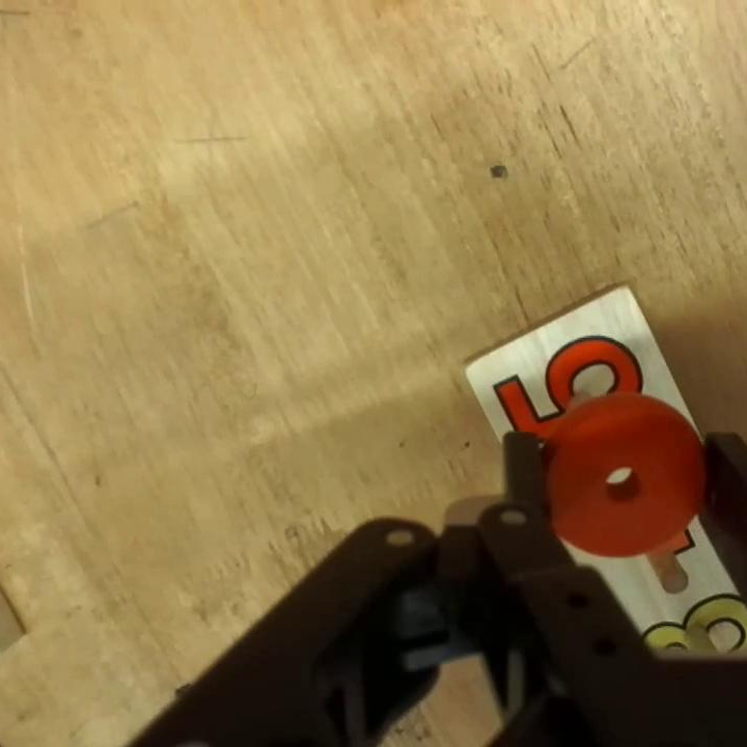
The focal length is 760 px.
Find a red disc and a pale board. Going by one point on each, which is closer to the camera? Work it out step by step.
Red disc: pixel (624, 458), depth ≈ 15.9 cm
Pale board: pixel (605, 320), depth ≈ 22.7 cm
Compare the depths: 15.9 < 22.7
Closer to the camera: red disc
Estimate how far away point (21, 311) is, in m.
0.231
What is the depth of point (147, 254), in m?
0.227
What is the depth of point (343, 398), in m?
0.234
